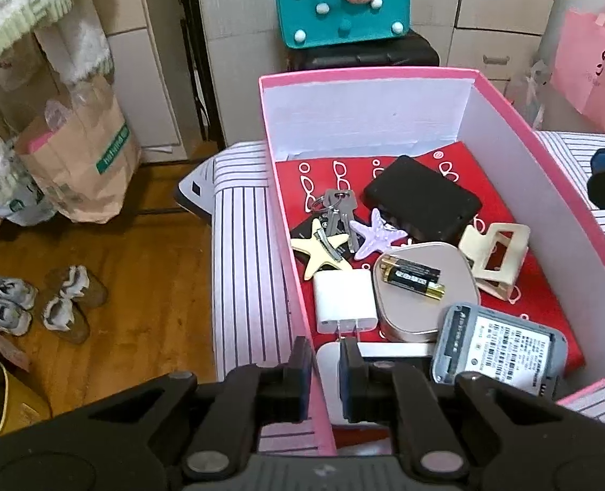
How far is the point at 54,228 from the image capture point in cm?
124.9

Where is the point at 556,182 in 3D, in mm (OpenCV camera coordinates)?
(187, -48, 250)

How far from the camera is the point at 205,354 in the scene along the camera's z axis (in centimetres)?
96.2

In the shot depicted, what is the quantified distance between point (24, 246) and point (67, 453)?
4.958 feet

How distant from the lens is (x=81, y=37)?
857 millimetres

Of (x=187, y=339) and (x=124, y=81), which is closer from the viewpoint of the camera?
(x=187, y=339)

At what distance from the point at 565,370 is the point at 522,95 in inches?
46.57

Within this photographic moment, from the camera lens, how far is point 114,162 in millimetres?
994

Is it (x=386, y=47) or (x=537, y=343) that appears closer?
(x=537, y=343)

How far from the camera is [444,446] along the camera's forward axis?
0.062m

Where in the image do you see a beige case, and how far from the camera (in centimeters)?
[419,298], 26.6 centimeters

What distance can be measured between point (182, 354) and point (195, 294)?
17.7cm

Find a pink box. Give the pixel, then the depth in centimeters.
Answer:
(600, 255), 21.1 centimeters

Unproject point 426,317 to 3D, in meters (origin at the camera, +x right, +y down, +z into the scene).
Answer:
(0.083, 0.048, 0.256)

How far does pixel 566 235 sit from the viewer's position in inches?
9.66

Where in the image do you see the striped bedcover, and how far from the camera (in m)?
(248, 266), 0.329 m

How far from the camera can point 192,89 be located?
50.73 inches

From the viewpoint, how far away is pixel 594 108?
0.778m

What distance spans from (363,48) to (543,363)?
81.2 cm

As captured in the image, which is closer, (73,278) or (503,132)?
(503,132)
